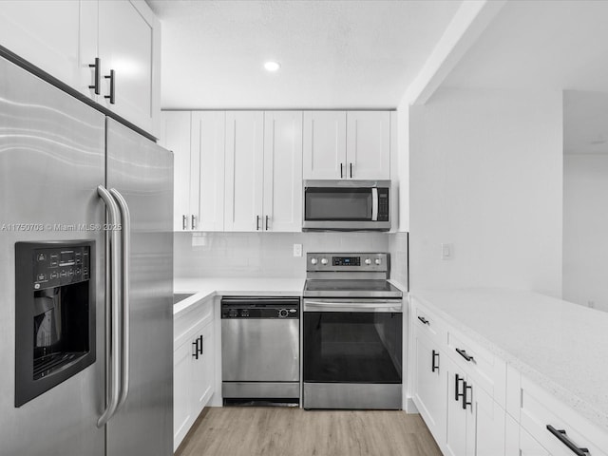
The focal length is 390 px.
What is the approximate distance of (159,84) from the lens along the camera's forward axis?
1.85m

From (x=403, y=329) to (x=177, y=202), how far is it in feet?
6.67

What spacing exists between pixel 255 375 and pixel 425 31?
2.43 meters

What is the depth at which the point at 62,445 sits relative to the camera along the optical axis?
3.04ft

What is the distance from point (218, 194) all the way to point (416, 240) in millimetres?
1594

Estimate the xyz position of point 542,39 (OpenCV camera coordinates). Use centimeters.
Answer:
(122, -97, 198)

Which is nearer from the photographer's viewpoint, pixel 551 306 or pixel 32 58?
pixel 32 58

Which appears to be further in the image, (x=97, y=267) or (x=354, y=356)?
(x=354, y=356)

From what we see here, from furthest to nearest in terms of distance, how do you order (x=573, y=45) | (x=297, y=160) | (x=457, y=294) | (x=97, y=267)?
(x=297, y=160)
(x=457, y=294)
(x=573, y=45)
(x=97, y=267)

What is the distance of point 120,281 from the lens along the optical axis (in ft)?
3.74

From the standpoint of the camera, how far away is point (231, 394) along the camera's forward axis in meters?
2.81

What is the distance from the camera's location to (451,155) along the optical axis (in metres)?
2.74

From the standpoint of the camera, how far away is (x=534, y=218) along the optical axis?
8.95ft

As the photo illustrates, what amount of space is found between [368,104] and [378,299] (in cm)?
153

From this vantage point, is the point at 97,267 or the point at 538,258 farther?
the point at 538,258

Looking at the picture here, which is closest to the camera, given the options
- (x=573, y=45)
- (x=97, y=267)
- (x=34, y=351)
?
(x=34, y=351)

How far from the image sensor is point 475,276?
2730 mm

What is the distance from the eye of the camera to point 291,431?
8.21 ft

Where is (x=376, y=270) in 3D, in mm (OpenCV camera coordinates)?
(635, 369, 3377)

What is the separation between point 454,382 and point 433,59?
1719 mm

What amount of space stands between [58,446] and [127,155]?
0.82 meters

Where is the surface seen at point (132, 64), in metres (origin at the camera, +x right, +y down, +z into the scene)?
(-0.69, -0.66, 1.56)

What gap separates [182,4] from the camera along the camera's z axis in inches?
68.2
